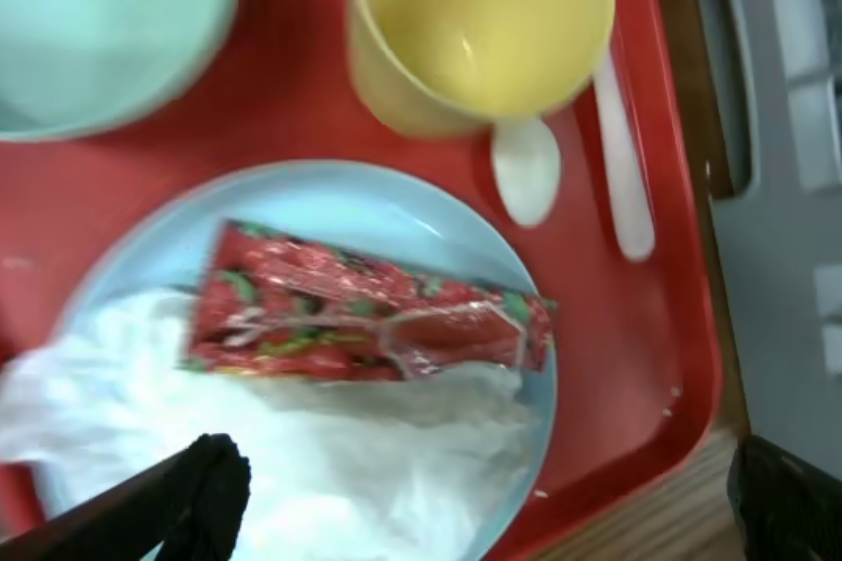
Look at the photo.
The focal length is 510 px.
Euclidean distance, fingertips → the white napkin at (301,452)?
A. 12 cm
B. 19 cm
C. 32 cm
A
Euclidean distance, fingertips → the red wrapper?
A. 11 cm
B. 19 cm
A
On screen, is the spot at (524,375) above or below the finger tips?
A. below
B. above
B
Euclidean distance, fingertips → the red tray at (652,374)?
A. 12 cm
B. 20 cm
B
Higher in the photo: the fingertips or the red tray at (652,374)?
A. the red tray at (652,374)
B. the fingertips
A
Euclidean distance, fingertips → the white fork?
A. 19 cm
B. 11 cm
A
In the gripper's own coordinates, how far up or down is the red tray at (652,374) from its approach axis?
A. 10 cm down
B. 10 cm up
A
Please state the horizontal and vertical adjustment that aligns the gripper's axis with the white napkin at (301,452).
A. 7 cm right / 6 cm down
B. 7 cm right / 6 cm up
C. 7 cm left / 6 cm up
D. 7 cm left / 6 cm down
D
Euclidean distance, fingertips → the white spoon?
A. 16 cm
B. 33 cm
A
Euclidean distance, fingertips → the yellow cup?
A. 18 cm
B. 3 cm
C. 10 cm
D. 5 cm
A
